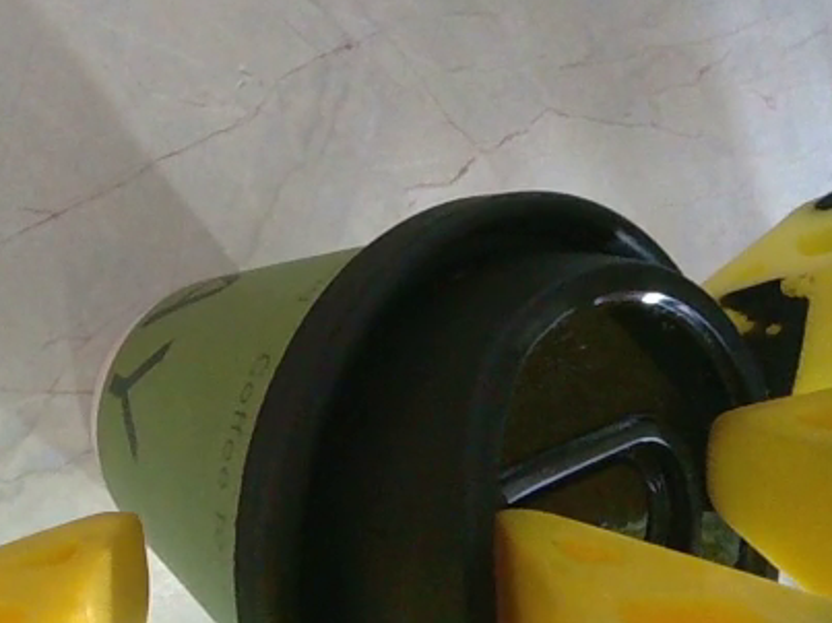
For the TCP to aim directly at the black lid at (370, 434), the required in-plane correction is 0.6 centimetres to the right and 1.5 centimetres up.
